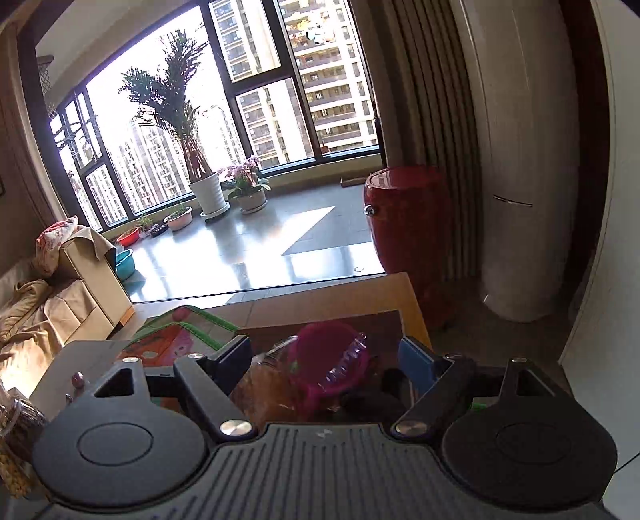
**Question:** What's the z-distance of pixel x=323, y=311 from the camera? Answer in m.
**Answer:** That's 0.449m.

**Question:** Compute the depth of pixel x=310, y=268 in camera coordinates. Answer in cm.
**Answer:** Maybe 157.8cm.

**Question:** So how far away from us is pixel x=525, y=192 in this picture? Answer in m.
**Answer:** It's about 0.680m away.

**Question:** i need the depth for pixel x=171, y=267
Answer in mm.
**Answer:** Somewhere near 2123mm.

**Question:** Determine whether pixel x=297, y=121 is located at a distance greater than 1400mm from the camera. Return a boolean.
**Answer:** true

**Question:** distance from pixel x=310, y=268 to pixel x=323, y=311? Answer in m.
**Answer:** approx 1.134m

